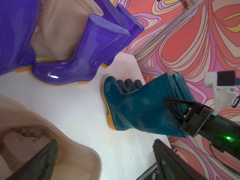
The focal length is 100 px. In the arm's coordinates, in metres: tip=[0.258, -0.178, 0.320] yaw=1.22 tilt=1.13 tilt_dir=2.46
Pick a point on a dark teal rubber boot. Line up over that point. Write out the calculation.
Dark teal rubber boot: pixel (139, 109)
Going straight down, the gripper lands at: (83, 148)
Gap right in the picture ≈ 0.236 m
Gap up in the picture ≈ 0.126 m
Picture right, in the arm's axes = (cos(yaw), sin(yaw)) = (cos(1.22), sin(1.22)) = (0.344, 0.939)
Picture up, in the arm's axes = (-sin(yaw), cos(yaw)) = (-0.939, 0.344)
Move = gap right · picture right + gap up · picture up = 0.236 · (0.344, 0.939) + 0.126 · (-0.939, 0.344) = (-0.037, 0.265) m
Target = tip + move = (0.258, -0.178) + (-0.037, 0.265) = (0.221, 0.087) m
Distance to move = √((-0.037)² + 0.265²) = 0.268 m
Lined up to begin with (within 0.02 m)? 0.268 ≥ 0.02, so no
